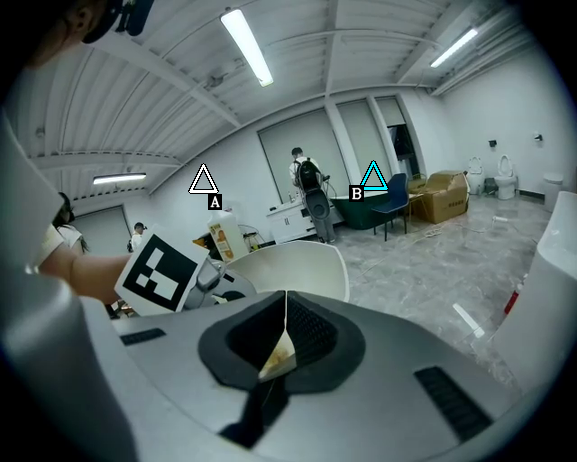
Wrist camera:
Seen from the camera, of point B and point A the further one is point A.
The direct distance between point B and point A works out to 4.00 m.
